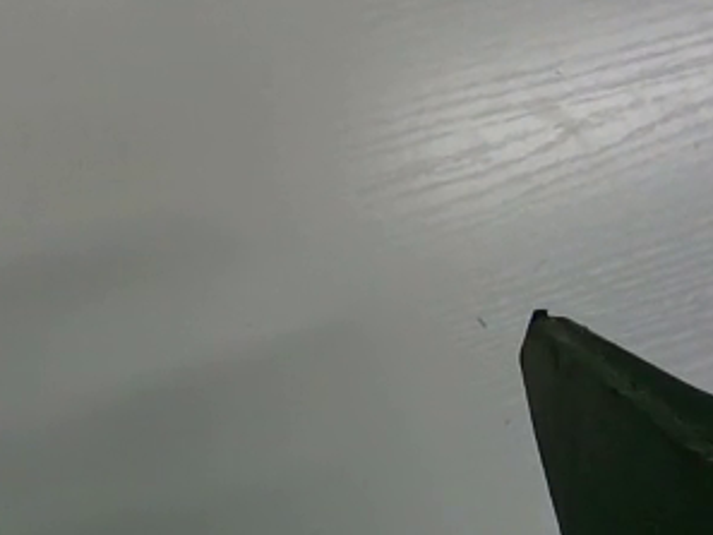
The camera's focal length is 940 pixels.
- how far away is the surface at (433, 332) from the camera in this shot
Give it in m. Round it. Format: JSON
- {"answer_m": 0.28}
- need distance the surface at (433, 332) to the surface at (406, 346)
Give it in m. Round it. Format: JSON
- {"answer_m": 0.01}
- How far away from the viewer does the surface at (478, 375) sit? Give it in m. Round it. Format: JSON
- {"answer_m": 0.28}
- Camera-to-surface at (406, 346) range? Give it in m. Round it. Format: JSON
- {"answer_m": 0.28}
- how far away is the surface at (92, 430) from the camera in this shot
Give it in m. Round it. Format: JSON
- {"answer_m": 0.28}
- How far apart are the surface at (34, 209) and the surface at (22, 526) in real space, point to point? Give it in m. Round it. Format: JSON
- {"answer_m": 0.09}
